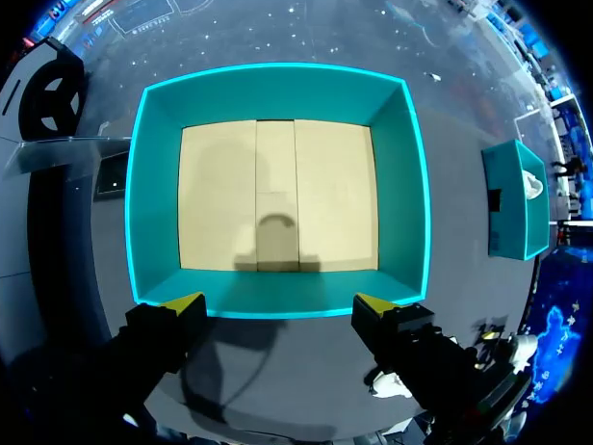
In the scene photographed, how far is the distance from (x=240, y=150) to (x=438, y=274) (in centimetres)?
47.7

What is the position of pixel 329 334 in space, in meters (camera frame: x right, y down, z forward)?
(0.065, 0.214, 0.345)

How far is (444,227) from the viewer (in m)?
0.362

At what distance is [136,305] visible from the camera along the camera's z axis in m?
0.313

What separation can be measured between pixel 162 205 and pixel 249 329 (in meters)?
0.266

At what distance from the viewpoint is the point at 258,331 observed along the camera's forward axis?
0.336 metres

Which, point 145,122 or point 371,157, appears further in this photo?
point 371,157

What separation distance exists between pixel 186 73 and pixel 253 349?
0.607 metres

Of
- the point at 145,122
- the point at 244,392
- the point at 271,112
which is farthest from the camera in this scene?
the point at 244,392

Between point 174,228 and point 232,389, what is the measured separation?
378 mm

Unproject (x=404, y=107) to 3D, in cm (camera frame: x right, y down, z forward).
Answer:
(14.9, -15.7, 21.8)

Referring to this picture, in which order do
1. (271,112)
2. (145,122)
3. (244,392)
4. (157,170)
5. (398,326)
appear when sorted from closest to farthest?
(398,326) → (145,122) → (157,170) → (271,112) → (244,392)

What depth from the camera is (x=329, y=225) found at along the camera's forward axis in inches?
13.34

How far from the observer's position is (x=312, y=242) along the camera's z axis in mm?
336

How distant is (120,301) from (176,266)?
0.715 ft

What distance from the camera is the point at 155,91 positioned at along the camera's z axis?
0.191m

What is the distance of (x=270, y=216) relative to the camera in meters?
0.331

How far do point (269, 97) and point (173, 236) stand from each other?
0.274 metres

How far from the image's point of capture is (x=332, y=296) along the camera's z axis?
0.782 feet

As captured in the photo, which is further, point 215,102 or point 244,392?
point 244,392

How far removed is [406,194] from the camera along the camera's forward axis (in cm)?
25.3

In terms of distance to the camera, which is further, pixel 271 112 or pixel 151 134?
pixel 271 112

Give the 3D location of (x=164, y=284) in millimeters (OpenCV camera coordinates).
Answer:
(-193, 91, 243)
